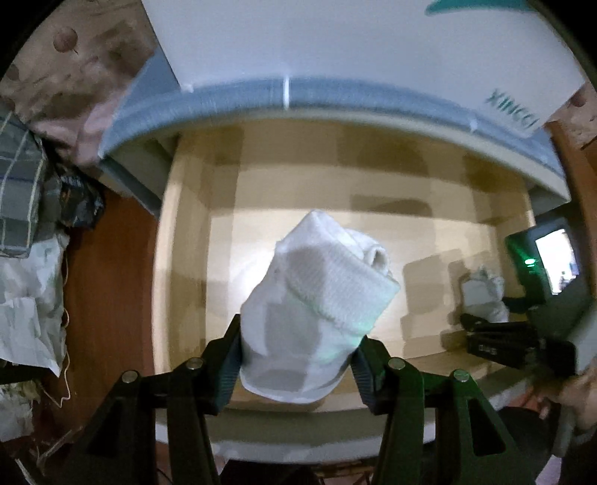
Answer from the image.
in the picture how much farther away the reddish wooden floor near [108, 280] is than the open wooden drawer near [187, 224]
Give it in inches. Return JSON.
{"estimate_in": 13.9}

Find the distance between point [163, 266] and the camera. Give it in inches. Return JSON.
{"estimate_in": 6.1}

What's the z-distance of point [324, 204] from the camera in inches? Return JSON.
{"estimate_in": 9.5}

